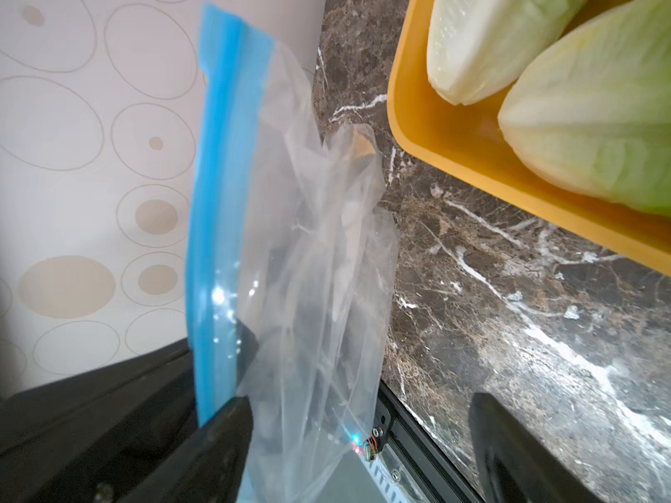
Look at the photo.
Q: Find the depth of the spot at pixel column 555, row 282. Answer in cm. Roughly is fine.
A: About 20 centimeters.
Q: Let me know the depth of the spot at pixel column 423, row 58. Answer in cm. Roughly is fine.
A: About 22 centimeters.
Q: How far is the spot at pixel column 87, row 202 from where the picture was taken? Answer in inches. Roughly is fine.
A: About 17 inches.
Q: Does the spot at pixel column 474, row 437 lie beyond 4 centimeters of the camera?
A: Yep.
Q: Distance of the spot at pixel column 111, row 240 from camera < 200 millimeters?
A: Nope.
